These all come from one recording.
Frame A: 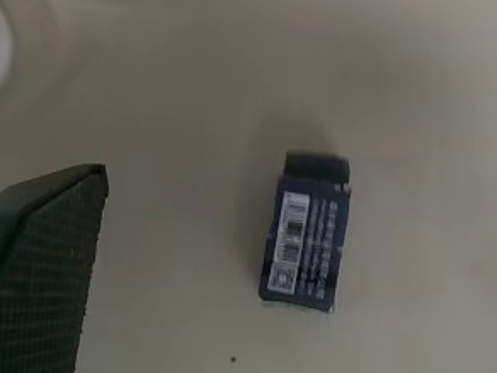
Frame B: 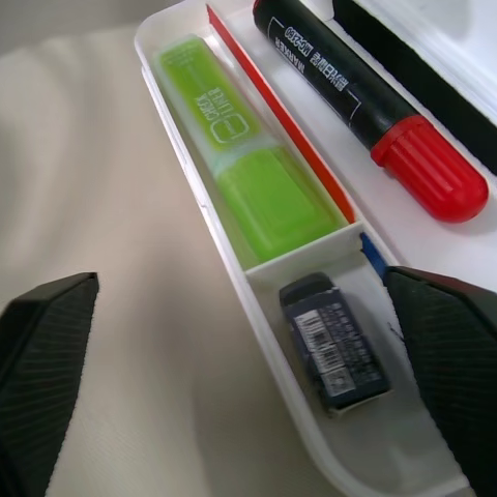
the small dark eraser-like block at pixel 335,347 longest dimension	37 millimetres
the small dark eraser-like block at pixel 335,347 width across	17 millimetres
